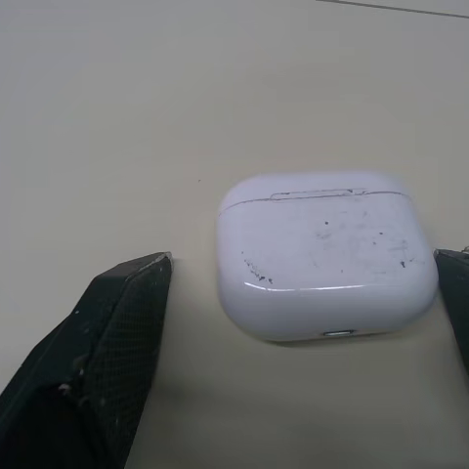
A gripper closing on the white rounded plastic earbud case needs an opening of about 0.050 m.
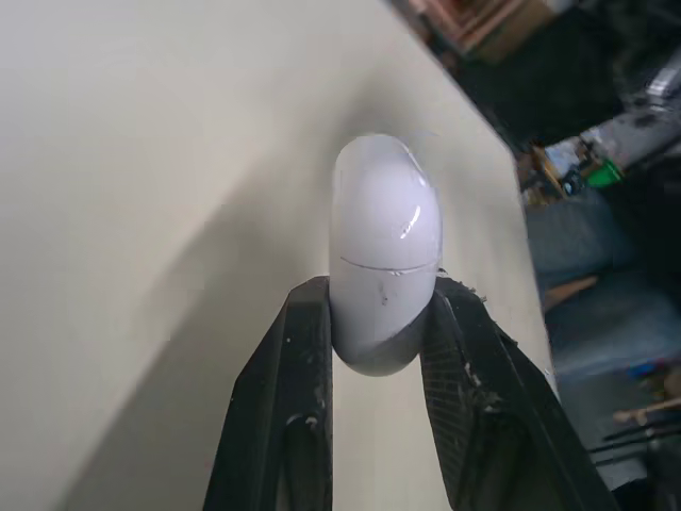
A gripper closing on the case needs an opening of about 0.019 m.
